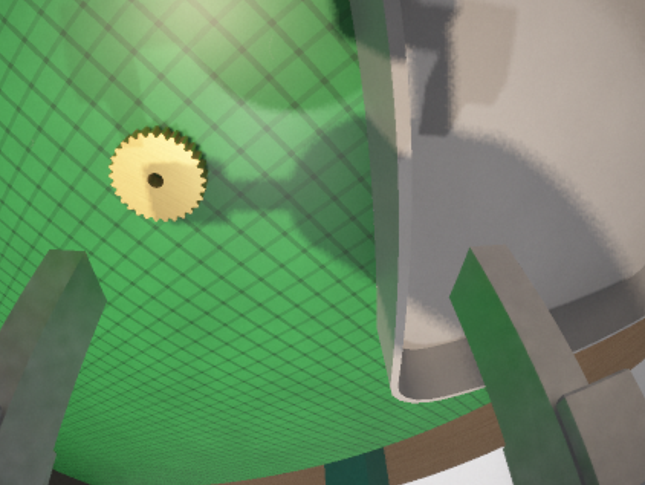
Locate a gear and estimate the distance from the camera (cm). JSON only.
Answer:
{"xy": [165, 161], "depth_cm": 13.3}

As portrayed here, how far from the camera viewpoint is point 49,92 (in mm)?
111

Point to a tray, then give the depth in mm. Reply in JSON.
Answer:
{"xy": [541, 74], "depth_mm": 130}

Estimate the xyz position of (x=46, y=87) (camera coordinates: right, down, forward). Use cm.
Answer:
(-11.7, -6.4, 11.0)

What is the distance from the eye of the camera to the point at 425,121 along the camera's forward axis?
5.54 inches

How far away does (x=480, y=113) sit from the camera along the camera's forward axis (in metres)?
0.141

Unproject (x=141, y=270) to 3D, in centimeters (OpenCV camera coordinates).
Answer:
(-9.9, 1.7, 18.0)

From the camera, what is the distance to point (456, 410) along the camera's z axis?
362mm

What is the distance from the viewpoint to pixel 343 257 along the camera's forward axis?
0.188 m

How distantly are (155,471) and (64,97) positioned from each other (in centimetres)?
60.7

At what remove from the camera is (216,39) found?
0.112 metres

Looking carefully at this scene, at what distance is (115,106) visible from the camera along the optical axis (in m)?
0.122

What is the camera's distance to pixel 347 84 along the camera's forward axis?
13.0cm
